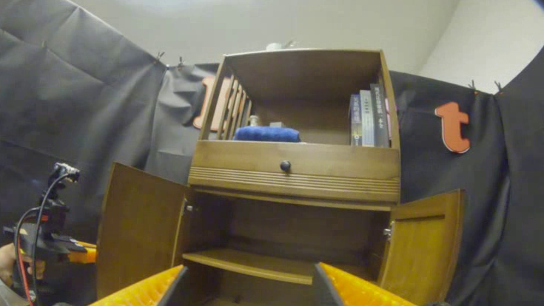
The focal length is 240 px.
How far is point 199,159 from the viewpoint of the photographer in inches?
24.21

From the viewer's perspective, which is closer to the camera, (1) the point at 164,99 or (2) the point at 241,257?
(2) the point at 241,257

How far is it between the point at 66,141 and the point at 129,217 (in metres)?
0.46

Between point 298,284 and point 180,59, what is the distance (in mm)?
1469

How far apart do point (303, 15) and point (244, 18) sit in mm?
480

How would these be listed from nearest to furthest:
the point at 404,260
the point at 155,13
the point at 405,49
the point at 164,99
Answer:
the point at 404,260
the point at 164,99
the point at 155,13
the point at 405,49

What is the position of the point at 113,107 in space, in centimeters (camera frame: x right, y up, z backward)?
(-61.4, 21.9, -75.7)

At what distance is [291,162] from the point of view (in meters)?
0.55

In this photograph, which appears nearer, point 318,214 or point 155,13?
point 318,214

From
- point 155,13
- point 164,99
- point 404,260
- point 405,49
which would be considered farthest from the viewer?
point 405,49

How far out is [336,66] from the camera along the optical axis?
2.593ft

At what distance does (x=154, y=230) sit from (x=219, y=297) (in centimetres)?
53.0

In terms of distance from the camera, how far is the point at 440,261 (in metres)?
0.21

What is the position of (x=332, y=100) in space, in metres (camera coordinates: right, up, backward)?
(0.273, 0.270, -1.004)

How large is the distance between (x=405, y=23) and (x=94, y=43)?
2303 mm

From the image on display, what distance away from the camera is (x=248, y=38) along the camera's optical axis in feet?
5.84

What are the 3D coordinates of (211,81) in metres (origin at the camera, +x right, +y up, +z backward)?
(-0.307, 0.427, -1.144)

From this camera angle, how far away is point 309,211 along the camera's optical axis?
2.713 ft

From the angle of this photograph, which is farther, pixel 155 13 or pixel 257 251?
pixel 155 13

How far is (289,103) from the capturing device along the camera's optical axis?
1067 millimetres

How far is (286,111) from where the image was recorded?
3.446 feet

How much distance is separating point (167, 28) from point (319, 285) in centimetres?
221.9

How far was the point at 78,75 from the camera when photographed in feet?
1.92
